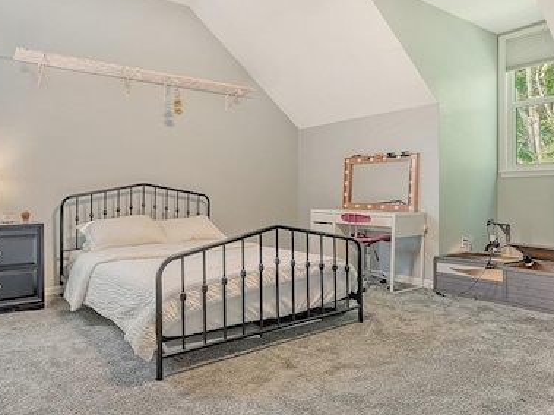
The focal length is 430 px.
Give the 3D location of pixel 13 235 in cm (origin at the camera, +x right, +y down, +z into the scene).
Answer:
(-212, 23, 332)

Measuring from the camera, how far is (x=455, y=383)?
7.75ft

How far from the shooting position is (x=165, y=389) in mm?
2165

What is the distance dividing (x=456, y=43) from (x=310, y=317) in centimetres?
342

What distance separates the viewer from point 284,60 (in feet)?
16.2

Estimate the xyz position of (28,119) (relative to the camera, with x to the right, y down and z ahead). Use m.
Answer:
(-2.30, -0.82, 3.76)

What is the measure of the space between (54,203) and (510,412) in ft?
12.4

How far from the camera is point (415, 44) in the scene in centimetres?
430

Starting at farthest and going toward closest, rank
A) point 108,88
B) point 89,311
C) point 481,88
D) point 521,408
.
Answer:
point 481,88
point 108,88
point 89,311
point 521,408

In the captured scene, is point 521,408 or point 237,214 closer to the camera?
point 521,408

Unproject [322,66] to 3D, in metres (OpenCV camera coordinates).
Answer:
(0.49, -1.57, 4.81)

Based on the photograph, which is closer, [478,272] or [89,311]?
[89,311]

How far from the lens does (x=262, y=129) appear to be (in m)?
5.56

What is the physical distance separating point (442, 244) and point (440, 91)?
157cm

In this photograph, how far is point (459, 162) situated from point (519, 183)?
785 mm

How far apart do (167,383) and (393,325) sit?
1788 millimetres

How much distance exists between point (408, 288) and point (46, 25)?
173 inches

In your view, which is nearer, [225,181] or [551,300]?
[551,300]

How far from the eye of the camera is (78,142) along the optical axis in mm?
4062

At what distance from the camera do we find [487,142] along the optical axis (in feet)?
16.7

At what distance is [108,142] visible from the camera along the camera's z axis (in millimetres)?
4264

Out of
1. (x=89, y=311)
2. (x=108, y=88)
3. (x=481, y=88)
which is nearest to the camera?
(x=89, y=311)

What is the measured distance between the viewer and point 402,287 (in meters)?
4.66
